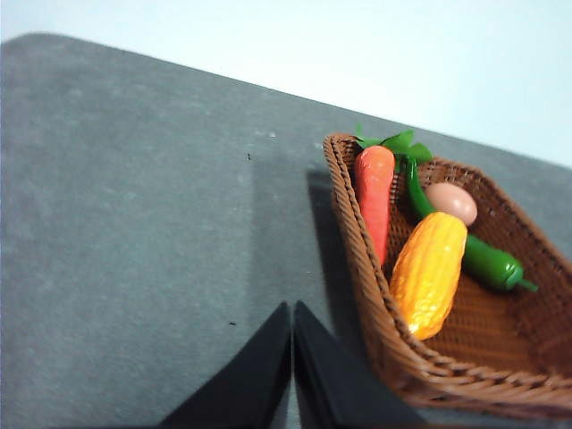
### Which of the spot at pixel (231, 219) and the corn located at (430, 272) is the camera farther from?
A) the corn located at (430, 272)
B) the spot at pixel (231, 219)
B

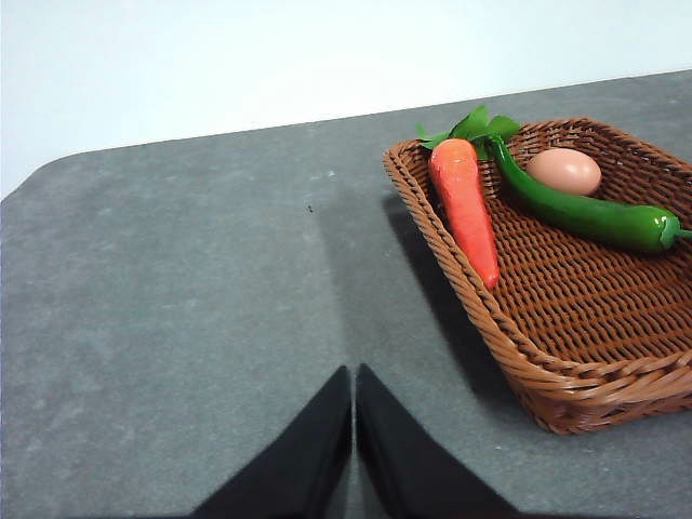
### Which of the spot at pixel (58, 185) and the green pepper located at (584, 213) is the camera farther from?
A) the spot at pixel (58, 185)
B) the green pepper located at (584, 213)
A

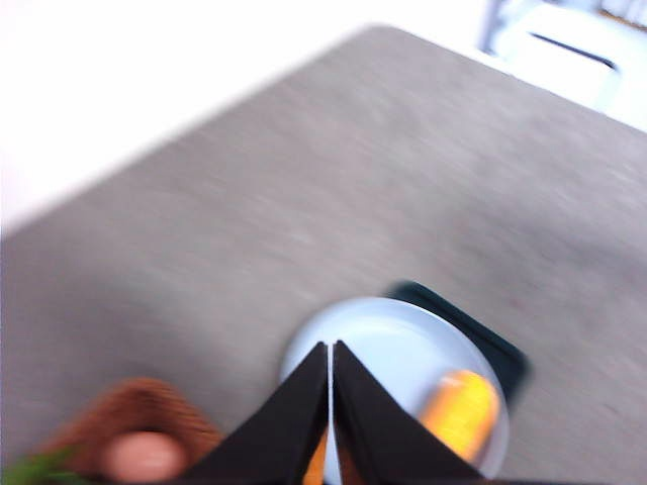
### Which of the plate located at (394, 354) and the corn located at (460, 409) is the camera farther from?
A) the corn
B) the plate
B

